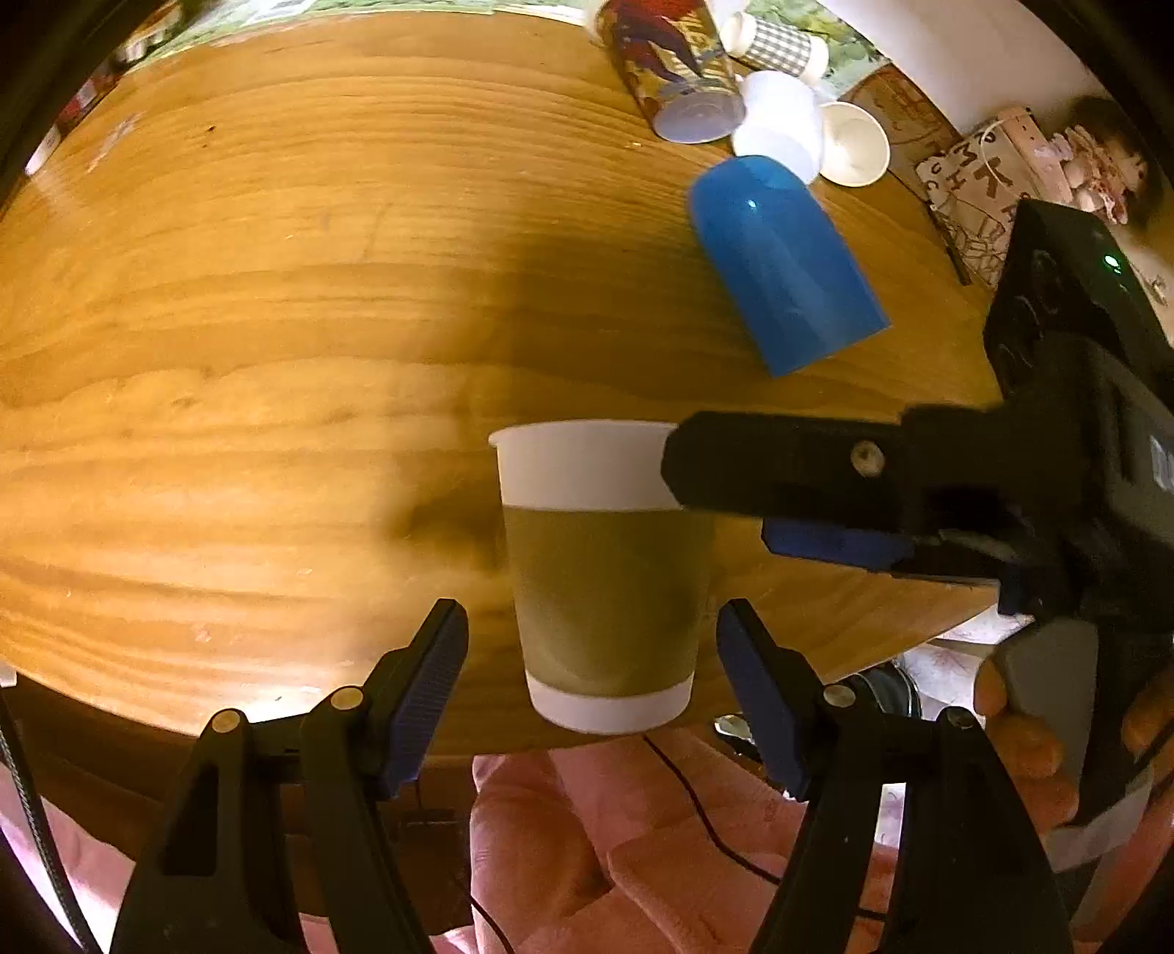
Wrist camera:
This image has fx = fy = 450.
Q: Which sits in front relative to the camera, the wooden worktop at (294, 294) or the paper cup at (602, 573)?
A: The paper cup is closer to the camera.
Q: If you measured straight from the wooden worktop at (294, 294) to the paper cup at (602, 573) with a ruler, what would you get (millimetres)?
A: Roughly 151 mm.
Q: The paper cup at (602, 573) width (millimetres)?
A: 54 mm, roughly.
